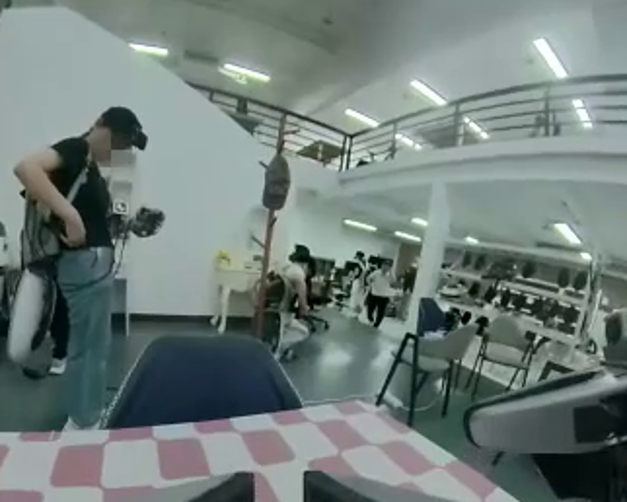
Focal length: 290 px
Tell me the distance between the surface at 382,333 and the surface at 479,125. 11.6 feet
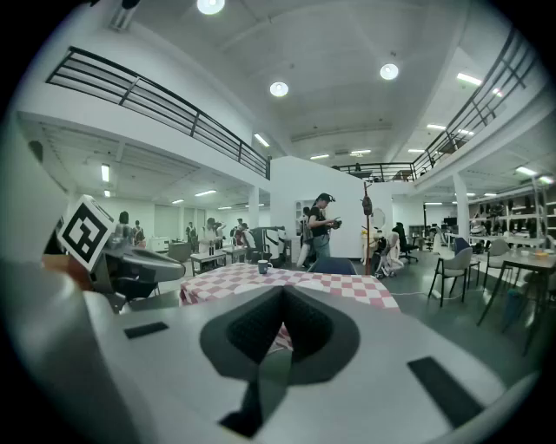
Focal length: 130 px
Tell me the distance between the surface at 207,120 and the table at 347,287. 13.0 feet
